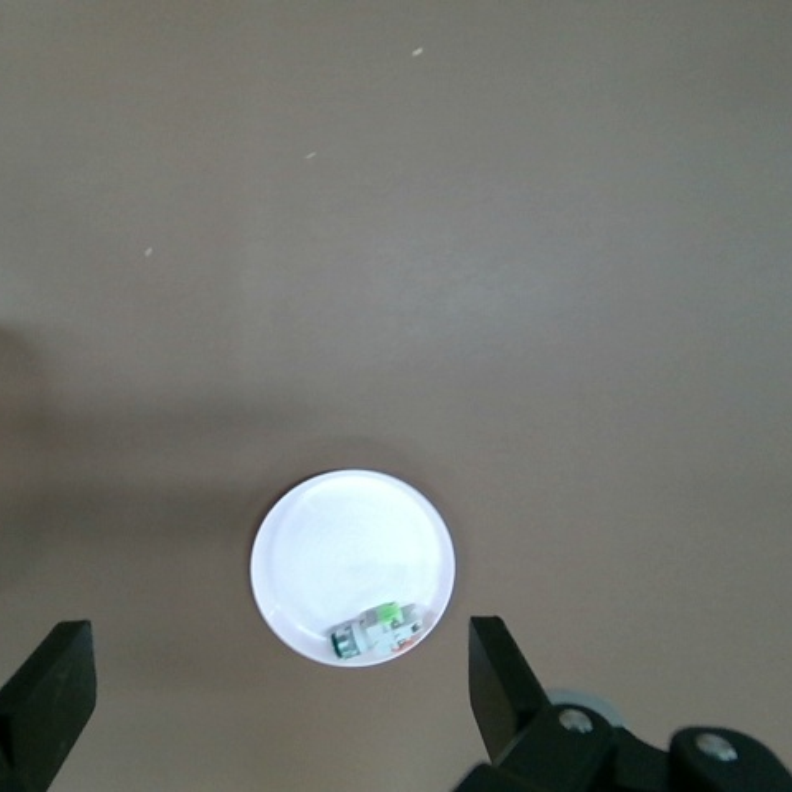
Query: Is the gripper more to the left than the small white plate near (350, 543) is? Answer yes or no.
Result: yes
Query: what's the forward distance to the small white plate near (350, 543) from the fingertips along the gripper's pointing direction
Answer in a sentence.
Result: The along-axis distance from the fingertips to the small white plate near (350, 543) works out to 416 millimeters.
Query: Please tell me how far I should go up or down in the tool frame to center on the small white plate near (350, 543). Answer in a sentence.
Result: The up/down offset of the small white plate near (350, 543) from the tool axis, in the gripper's own frame, is 123 millimeters down.
